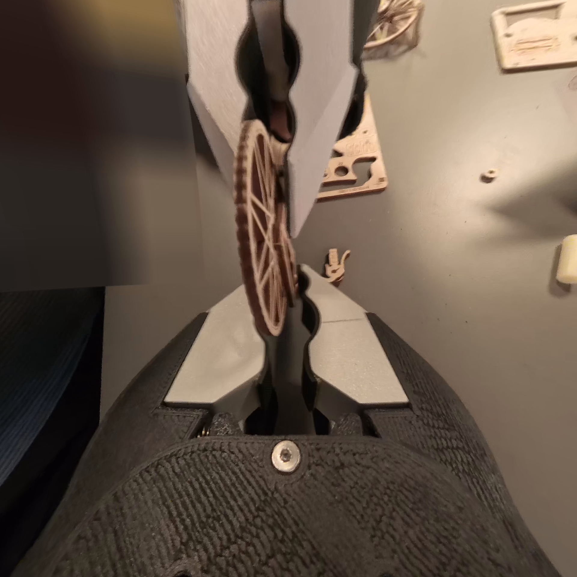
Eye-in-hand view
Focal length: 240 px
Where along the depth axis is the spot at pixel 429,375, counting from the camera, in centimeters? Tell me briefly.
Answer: It's roughly 7.1 centimeters from the lens.
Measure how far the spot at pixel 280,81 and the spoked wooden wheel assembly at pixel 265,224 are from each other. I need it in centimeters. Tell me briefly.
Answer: Somewhere around 11.0 centimeters.
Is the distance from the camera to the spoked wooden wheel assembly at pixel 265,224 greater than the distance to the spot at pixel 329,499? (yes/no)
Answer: yes
